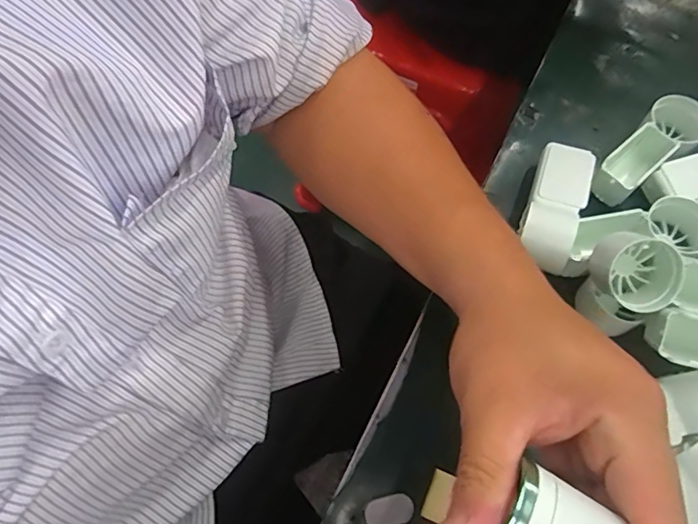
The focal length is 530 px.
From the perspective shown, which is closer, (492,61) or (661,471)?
(661,471)

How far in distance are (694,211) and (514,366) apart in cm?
21.0

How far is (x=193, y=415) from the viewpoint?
308 mm

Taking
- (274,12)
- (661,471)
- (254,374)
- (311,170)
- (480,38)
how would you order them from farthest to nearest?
(480,38) > (254,374) > (311,170) > (274,12) > (661,471)

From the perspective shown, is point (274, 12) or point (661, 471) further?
point (274, 12)

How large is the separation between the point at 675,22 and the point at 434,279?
0.336 m

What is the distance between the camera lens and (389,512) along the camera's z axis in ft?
0.944

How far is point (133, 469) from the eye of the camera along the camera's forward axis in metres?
0.304

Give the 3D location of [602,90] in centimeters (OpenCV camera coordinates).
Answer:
(19.7, -13.4, 39.3)

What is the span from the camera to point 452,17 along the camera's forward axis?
0.605 metres

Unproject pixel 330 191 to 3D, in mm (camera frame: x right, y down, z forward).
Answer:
(-11, -44, 322)

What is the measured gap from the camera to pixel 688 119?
35.6cm

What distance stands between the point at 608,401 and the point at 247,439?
25.0 centimetres

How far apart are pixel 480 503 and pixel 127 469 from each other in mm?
209

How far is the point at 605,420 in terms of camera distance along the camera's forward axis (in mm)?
184

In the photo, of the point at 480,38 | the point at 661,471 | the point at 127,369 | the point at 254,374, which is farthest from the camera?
the point at 480,38

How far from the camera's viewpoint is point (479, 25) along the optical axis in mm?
585

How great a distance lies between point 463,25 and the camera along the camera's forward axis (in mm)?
601

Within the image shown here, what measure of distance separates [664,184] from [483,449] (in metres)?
0.252

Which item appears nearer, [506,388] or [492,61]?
[506,388]

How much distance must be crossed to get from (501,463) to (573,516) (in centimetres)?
2.8

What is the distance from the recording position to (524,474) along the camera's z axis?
0.595ft

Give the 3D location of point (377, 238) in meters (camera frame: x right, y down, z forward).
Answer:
(0.017, -0.014, 0.308)
